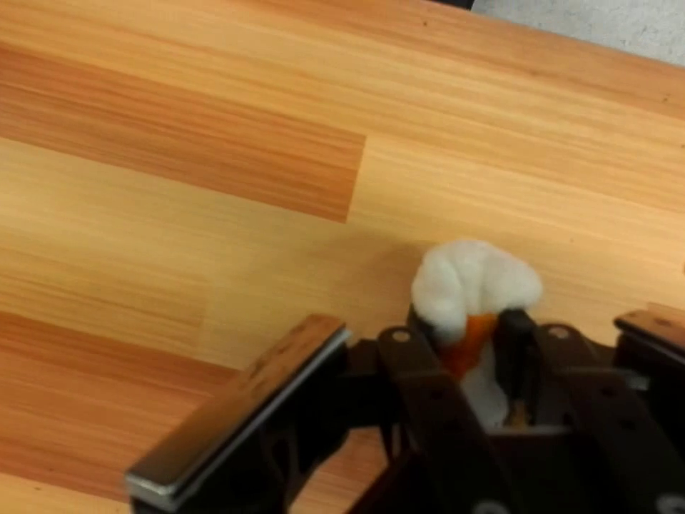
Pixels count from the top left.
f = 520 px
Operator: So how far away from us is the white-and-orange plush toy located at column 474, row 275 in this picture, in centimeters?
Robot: Maybe 15.4 centimeters.
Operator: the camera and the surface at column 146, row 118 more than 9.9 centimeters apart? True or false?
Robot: True.
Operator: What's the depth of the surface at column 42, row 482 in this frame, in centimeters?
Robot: About 21.2 centimeters.
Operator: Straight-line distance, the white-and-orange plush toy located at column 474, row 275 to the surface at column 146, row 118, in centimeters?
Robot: My estimate is 12.5 centimeters.
